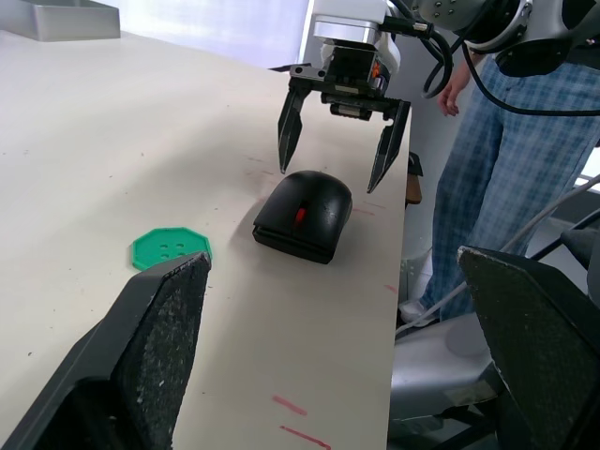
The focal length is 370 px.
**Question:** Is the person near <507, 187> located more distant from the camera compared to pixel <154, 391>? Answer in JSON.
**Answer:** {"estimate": true}

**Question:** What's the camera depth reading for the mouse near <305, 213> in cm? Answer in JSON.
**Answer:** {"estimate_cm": 25.6}

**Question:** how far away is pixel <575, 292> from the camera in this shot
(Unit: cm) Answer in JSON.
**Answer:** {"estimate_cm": 7.0}

